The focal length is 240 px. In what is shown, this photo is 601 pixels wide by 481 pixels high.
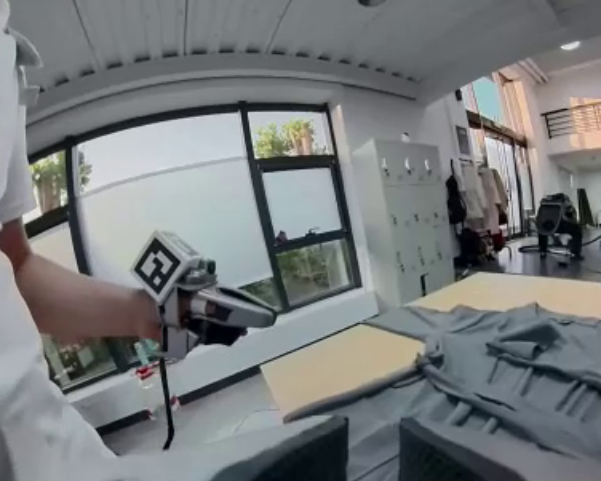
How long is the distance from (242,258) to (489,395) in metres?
2.362

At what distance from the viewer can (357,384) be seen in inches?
14.96

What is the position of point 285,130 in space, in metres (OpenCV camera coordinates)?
(-0.197, -1.197, 2.691)

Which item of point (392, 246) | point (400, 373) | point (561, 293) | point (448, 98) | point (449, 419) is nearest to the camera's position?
point (449, 419)

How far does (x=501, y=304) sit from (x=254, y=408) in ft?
5.711

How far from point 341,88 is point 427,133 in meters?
1.316

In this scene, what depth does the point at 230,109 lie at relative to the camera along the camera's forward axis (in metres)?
2.521

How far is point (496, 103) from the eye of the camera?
4211mm

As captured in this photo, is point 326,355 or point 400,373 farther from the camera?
point 326,355

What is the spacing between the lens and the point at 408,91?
9.205 feet

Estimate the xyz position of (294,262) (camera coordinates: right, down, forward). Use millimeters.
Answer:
(-64, 236, 2643)

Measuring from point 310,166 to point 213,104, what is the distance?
46.86 inches

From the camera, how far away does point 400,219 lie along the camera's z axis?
2.165 m

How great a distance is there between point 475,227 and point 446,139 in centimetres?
137.7

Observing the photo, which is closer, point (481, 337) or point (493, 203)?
point (481, 337)

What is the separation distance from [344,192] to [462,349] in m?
2.532

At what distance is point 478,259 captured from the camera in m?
2.765

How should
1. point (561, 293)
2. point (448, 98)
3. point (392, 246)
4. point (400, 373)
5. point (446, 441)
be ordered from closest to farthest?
point (446, 441) → point (400, 373) → point (561, 293) → point (392, 246) → point (448, 98)

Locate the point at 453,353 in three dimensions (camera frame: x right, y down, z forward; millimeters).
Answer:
(284, 208, 356)

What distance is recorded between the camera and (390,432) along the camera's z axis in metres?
0.233

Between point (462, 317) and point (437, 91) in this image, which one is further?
point (437, 91)

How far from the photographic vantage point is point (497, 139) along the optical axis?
13.276 feet

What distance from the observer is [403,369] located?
35.7 centimetres
